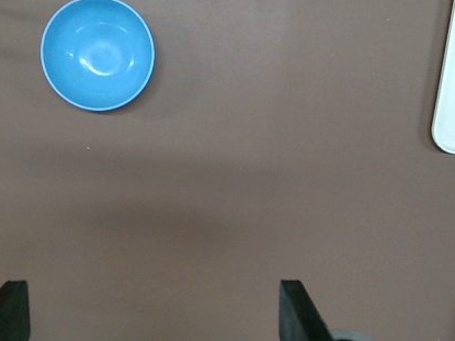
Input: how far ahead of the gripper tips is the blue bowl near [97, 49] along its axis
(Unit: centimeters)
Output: 38.8 cm
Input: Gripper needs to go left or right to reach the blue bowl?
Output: left
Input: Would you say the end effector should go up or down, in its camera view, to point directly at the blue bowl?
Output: up
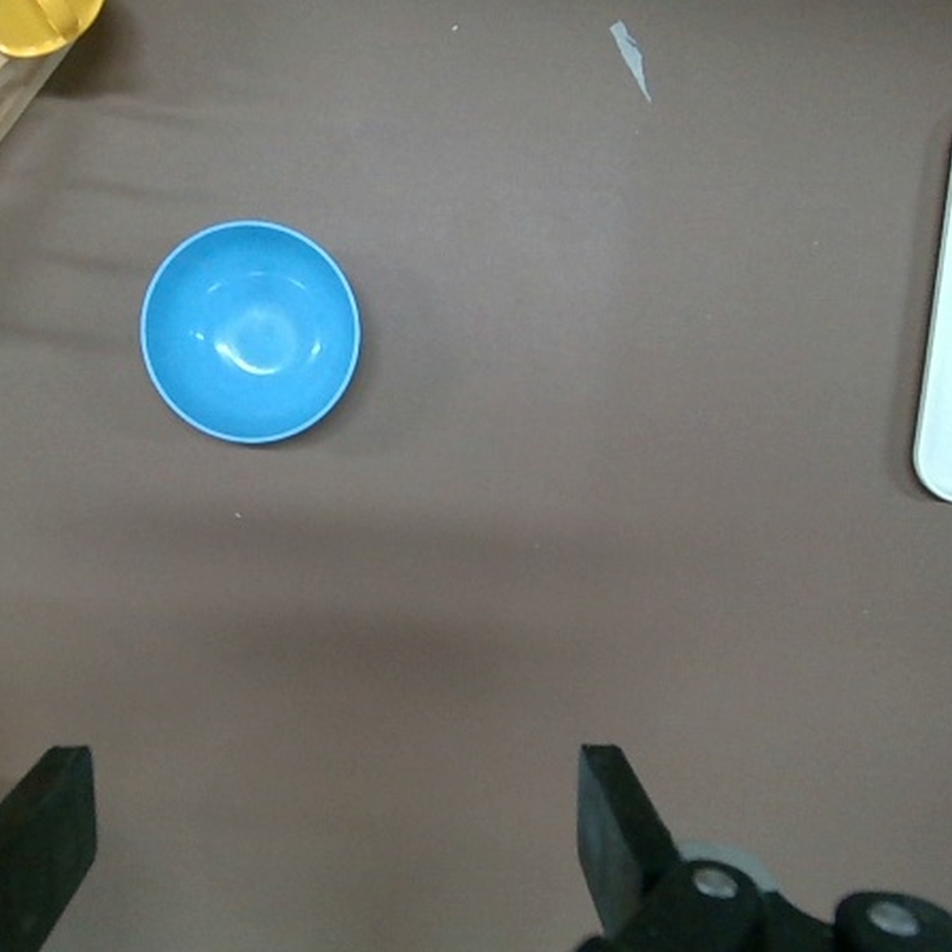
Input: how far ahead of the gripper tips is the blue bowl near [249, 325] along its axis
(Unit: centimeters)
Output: 38.7 cm
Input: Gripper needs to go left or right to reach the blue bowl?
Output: left
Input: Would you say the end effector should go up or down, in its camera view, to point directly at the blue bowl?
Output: up
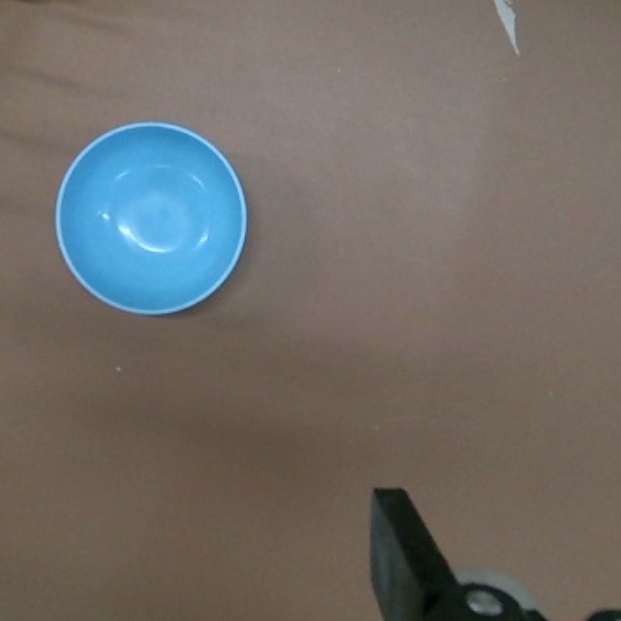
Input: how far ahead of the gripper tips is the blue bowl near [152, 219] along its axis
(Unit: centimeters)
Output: 36.1 cm
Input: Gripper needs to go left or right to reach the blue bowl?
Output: left
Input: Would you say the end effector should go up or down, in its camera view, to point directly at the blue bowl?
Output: up
